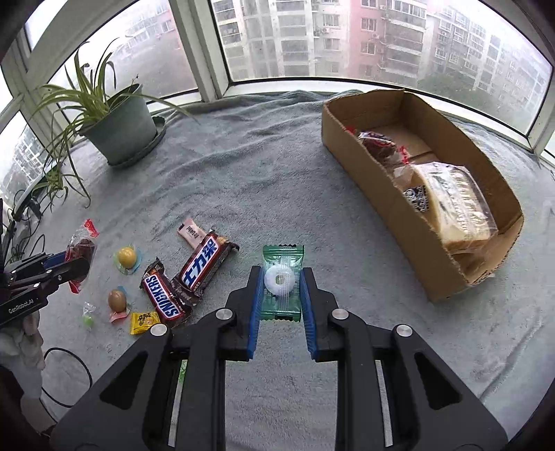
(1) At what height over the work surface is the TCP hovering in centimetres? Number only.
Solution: 6.1
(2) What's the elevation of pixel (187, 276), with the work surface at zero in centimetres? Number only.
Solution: 1.9
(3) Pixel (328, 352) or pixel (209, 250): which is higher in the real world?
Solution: pixel (328, 352)
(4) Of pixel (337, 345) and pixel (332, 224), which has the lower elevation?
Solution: pixel (332, 224)
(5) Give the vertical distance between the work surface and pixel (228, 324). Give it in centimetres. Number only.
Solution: 11.1
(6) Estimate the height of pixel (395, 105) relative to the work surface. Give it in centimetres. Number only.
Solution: 3.6
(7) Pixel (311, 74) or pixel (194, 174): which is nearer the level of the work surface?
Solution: pixel (194, 174)
